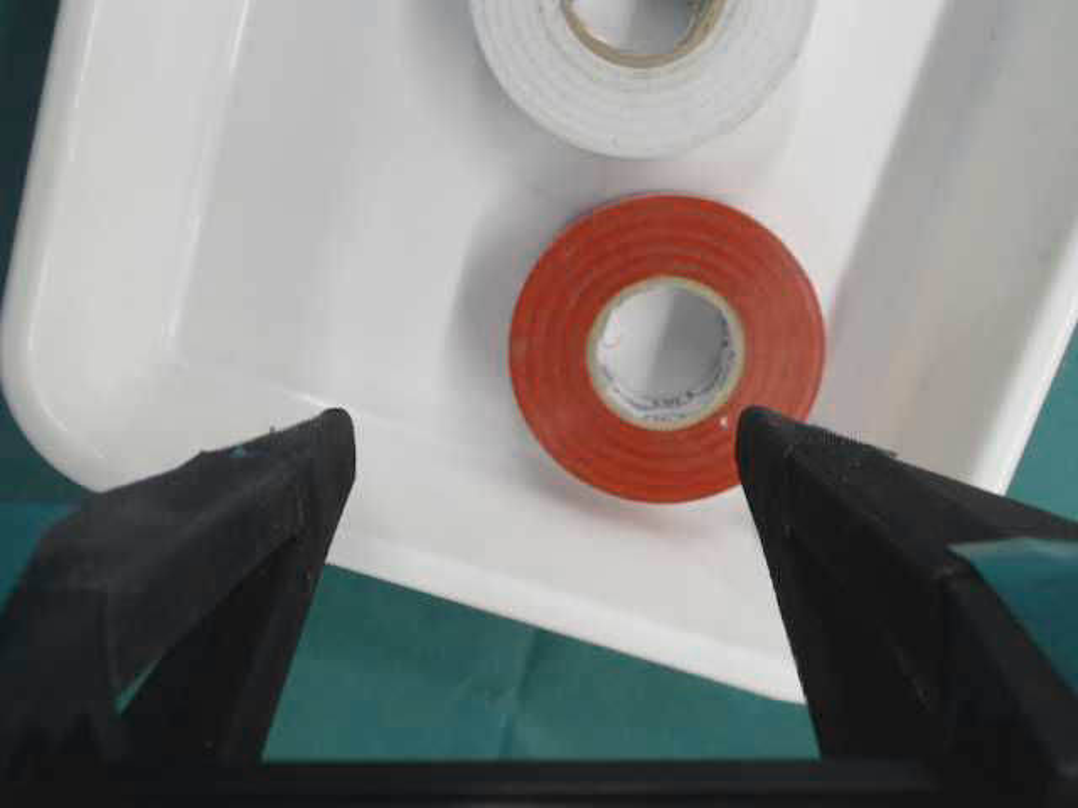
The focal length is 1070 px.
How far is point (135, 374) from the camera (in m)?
0.267
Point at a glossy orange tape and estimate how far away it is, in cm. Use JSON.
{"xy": [627, 243], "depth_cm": 24.5}
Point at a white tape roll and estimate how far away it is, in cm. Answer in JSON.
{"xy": [619, 101], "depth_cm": 23.7}
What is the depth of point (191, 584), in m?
0.104
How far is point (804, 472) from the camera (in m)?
0.130
